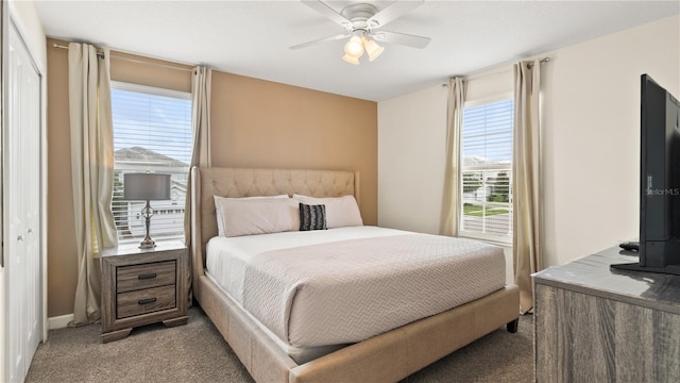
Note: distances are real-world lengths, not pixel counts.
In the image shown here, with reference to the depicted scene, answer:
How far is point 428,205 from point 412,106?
1.37 metres

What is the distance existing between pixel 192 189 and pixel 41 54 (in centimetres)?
156

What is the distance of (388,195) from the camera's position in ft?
16.2

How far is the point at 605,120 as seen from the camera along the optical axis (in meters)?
2.83

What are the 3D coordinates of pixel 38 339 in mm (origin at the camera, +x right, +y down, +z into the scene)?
(-2330, 1147, 2549)

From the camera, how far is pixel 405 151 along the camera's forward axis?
464 cm

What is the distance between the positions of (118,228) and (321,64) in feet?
8.53

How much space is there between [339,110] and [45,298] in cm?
369

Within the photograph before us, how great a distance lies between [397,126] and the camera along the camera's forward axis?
4.75 metres

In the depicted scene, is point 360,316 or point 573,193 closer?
point 360,316

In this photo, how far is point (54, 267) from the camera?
2.90 metres

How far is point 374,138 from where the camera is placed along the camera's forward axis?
507 cm

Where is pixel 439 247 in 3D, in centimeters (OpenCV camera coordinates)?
(76, 43, 252)

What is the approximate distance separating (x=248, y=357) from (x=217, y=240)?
139 cm

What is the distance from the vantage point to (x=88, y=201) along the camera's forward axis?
2932 mm

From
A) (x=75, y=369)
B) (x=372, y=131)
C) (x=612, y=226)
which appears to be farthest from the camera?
(x=372, y=131)

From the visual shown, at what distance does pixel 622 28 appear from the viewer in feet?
8.76

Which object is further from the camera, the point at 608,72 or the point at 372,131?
the point at 372,131

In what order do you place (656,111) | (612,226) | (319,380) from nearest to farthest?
(656,111) → (319,380) → (612,226)

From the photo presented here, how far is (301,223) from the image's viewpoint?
3602mm

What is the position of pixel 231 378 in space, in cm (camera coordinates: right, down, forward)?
(-70, 120, 211)

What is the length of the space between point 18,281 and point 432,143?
403 cm
